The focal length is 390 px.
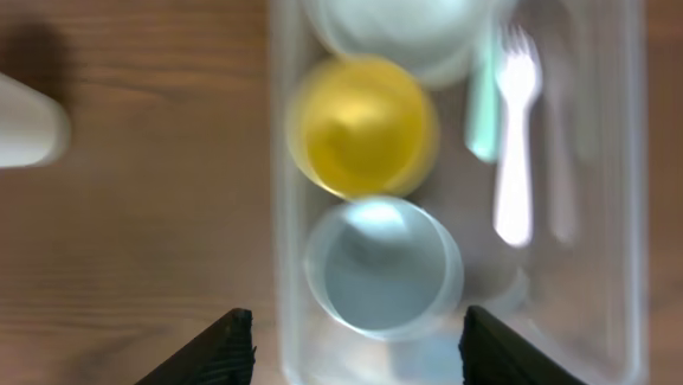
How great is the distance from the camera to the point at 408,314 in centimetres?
29.3

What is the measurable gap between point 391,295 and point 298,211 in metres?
0.10

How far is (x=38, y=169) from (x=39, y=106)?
0.06 metres

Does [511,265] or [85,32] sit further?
[85,32]

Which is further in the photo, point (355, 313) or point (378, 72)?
point (355, 313)

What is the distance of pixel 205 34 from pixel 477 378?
0.31 meters

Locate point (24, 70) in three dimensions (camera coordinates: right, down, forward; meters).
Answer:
(-0.259, -0.099, 0.315)

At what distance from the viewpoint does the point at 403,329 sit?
29.4 cm

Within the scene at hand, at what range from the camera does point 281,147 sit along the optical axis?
0.30 m

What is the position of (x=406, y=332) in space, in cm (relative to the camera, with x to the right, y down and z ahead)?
(5.0, 10.7, 29.4)

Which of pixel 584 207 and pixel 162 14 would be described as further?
pixel 162 14

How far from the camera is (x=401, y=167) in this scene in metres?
0.26

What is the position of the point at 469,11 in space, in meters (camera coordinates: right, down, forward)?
(0.090, -0.127, 0.266)

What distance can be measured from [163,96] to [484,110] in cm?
24.9

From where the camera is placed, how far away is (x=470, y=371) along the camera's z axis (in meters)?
0.08

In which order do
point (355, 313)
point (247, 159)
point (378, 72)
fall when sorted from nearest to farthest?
1. point (378, 72)
2. point (355, 313)
3. point (247, 159)

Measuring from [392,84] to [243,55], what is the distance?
0.13 m

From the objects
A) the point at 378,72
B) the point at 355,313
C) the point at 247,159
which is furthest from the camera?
the point at 247,159

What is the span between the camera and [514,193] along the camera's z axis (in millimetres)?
287

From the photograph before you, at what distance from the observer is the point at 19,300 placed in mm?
313

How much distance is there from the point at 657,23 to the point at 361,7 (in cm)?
22.6

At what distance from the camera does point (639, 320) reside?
0.28 meters

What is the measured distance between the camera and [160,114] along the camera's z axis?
30.7 centimetres
